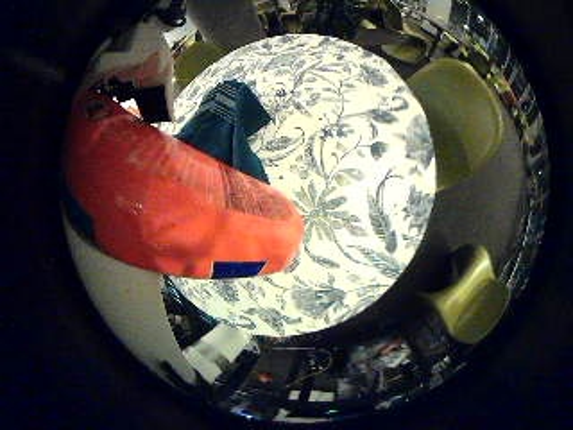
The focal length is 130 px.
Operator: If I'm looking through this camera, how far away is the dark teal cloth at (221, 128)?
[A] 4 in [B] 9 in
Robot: B
